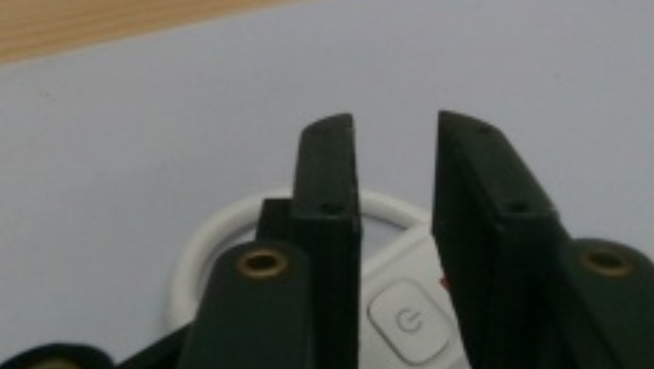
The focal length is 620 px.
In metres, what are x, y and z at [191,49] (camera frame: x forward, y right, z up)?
(0.222, -0.049, 0.049)

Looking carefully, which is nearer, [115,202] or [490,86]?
[115,202]

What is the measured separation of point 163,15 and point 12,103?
8.3cm

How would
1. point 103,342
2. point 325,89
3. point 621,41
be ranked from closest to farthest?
point 103,342 → point 325,89 → point 621,41

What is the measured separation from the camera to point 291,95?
212mm

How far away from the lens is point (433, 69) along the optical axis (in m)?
0.224

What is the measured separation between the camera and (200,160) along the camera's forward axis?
19.4cm

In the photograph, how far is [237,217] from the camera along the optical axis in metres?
0.175

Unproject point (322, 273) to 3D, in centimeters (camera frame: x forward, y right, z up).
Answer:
(7.7, -0.1, -1.1)

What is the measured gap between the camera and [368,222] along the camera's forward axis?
18.1 centimetres

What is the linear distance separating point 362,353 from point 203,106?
0.107 meters

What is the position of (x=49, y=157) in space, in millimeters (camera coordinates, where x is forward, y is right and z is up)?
(191, -86, 9)

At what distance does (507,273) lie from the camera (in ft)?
0.251

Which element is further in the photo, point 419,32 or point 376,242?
point 419,32

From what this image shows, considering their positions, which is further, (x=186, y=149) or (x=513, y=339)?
(x=186, y=149)

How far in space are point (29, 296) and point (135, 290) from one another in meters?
0.027

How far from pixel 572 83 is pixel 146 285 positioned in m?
0.163

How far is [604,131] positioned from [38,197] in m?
0.185

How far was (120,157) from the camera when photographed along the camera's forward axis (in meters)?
0.193

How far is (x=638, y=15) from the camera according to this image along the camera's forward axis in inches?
9.86

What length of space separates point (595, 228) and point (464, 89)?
0.065 meters

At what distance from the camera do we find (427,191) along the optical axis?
0.193 metres

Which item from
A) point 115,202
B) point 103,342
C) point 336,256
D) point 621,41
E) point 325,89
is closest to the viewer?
point 336,256
